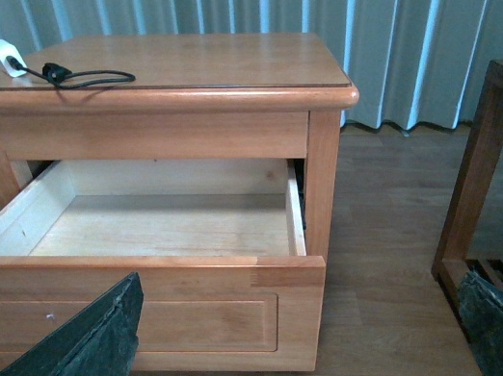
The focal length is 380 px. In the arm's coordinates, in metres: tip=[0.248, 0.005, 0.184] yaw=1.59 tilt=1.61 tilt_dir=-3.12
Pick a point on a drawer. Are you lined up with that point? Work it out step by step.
Drawer: at (208, 230)
Spot straight below the gripper: below the image
Gap right in the image ≈ -0.090 m
Gap up in the image ≈ 0.365 m
Image right, in the arm's axes = (cos(yaw), sin(yaw)) = (cos(1.59), sin(1.59)) = (-0.019, 1.000)
Image up, in the arm's axes = (-sin(yaw), cos(yaw)) = (-1.000, -0.019)
Move = gap right × image right + gap up × image up = -0.090 × (-0.019, 1.000) + 0.365 × (-1.000, -0.019) = (-0.363, -0.097) m
Goal = tip + move = (0.248, 0.005) + (-0.363, -0.097) = (-0.115, -0.092) m
Length of the move = √((-0.363)² + (-0.097)²) = 0.376 m
Lined up (within 0.02 m)? 0.376 ≥ 0.02, so no
